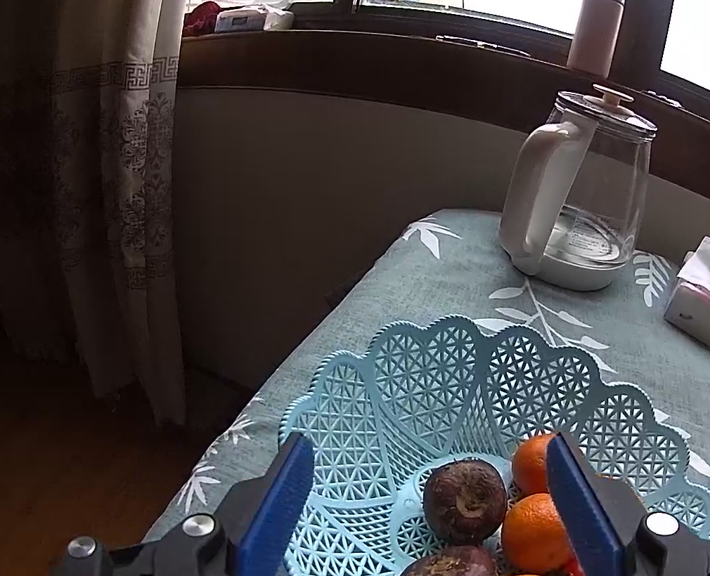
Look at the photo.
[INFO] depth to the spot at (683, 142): 469 mm.
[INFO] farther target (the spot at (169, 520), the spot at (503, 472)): The spot at (503, 472).
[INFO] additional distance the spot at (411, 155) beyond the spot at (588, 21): 192 mm.
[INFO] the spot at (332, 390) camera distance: 195 mm.
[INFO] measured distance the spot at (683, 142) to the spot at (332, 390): 612 mm.
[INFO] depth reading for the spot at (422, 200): 687 mm.
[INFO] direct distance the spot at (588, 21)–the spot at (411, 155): 352 mm.
